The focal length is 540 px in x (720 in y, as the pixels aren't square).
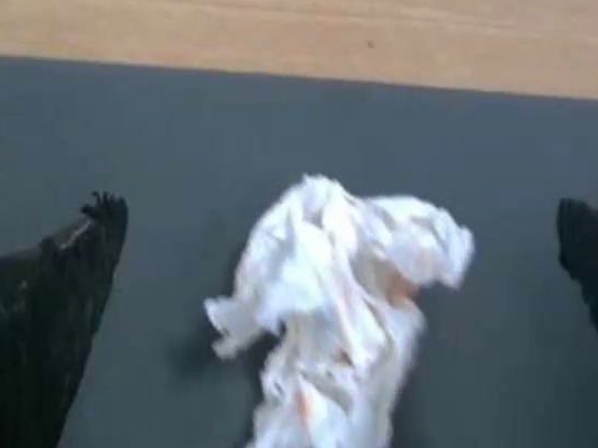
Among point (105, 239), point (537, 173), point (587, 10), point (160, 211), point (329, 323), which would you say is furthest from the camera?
point (587, 10)

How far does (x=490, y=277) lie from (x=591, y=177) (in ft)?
0.251

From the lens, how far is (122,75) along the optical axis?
0.692ft

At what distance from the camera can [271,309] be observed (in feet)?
0.489

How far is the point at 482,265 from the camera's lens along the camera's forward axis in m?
0.205

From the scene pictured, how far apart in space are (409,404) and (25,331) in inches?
4.78

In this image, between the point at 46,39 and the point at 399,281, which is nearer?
the point at 399,281

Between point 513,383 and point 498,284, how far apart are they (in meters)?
0.030

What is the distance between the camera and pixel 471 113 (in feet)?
0.795

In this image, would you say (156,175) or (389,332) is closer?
(389,332)

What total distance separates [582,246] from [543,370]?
78 millimetres

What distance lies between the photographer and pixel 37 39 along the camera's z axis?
220 mm

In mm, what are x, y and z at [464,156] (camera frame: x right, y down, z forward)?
(71, -22, 230)

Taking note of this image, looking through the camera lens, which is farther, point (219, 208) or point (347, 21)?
point (347, 21)

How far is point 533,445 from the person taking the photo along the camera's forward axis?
17.6 cm

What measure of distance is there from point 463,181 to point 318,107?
0.065 metres

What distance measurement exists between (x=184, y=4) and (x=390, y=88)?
98mm

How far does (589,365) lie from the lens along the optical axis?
7.63 inches

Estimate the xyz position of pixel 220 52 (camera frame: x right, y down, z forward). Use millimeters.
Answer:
(-34, -57, 235)

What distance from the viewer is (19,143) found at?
186mm

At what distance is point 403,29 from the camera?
0.267m

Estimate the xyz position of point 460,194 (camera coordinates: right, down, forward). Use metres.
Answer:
(0.066, -0.010, 0.220)

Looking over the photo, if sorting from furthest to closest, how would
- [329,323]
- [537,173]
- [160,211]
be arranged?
1. [537,173]
2. [160,211]
3. [329,323]
